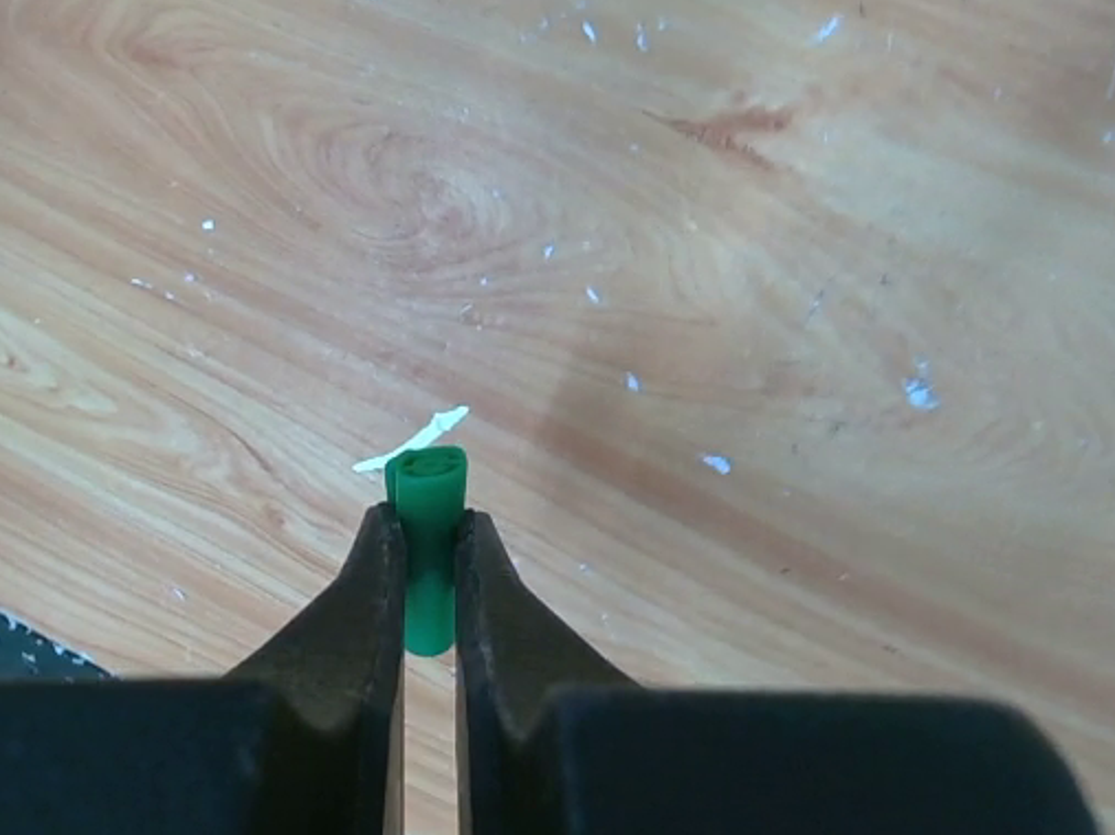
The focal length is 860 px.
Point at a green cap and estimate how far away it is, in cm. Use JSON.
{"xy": [429, 475], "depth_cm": 13.2}
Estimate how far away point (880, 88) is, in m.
0.164
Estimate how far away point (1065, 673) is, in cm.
18.2
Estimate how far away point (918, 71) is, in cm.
16.2
